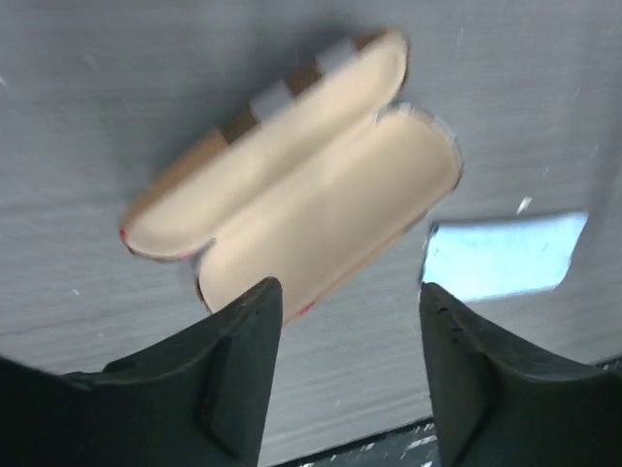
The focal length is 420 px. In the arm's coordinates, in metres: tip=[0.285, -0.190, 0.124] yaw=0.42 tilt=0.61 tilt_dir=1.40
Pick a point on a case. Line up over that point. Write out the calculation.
Case: at (300, 187)
Spot straight below the gripper: (288, 208)
Error right in the picture ≈ 0.007 m
Error up in the picture ≈ 0.011 m
Picture right, in the arm's axes = (cos(yaw), sin(yaw)) = (cos(0.42), sin(0.42)) = (0.913, 0.408)
Picture up, in the arm's axes = (-sin(yaw), cos(yaw)) = (-0.408, 0.913)
Move = error right · picture right + error up · picture up = 0.007 · (0.913, 0.408) + 0.011 · (-0.408, 0.913) = (0.002, 0.013) m
New position = tip + move = (0.285, -0.190) + (0.002, 0.013) = (0.287, -0.177) m
Length of the move = √(0.002² + 0.013²) = 0.013 m
Lined up to begin with (within 0.02 m)? 0.013 < 0.02, so yes
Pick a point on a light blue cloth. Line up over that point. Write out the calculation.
Light blue cloth: at (492, 258)
Spot straight below the gripper: (288, 208)
Error right in the picture ≈ 0.153 m
Error up in the picture ≈ -0.060 m
Picture right, in the arm's axes = (cos(yaw), sin(yaw)) = (cos(0.42), sin(0.42)) = (0.913, 0.408)
Picture up, in the arm's axes = (-sin(yaw), cos(yaw)) = (-0.408, 0.913)
Move = error right · picture right + error up · picture up = 0.153 · (0.913, 0.408) + (-0.060) · (-0.408, 0.913) = (0.164, 0.008) m
New position = tip + move = (0.285, -0.190) + (0.164, 0.008) = (0.449, -0.182) m
Length of the move = √(0.164² + 0.008²) = 0.164 m
Lined up to begin with (within 0.02 m)? 0.164 ≥ 0.02, so no
